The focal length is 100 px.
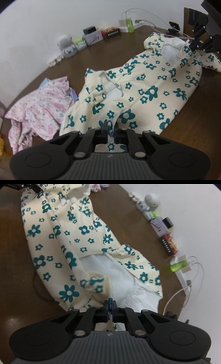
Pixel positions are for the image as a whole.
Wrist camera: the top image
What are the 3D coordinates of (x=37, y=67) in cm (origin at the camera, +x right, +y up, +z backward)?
(-42.6, 19.1, -46.9)

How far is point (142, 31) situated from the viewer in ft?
1.564

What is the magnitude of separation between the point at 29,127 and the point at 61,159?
10.31 inches

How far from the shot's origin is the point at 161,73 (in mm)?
237

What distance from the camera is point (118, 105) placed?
202 mm

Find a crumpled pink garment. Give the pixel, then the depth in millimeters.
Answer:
(40, 105), 231 millimeters

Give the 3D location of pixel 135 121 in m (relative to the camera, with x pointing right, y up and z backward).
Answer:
(0.043, -0.036, -0.172)

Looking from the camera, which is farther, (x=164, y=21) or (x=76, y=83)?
(x=164, y=21)

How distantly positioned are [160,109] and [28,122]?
1.066 ft

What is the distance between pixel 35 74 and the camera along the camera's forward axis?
48.1 centimetres

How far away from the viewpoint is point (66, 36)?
42.1 cm

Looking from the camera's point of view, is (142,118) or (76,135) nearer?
(76,135)

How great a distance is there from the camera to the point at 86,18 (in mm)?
447

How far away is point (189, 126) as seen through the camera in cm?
14.8

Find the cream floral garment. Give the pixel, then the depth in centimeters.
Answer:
(152, 88), 19.3 centimeters

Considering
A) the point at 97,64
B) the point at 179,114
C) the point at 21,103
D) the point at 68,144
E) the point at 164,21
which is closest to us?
the point at 68,144

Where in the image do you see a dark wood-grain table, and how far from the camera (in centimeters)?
(196, 122), 14.7 centimeters

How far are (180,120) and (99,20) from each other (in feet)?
2.115

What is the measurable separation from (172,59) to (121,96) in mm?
210

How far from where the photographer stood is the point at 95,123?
198 mm
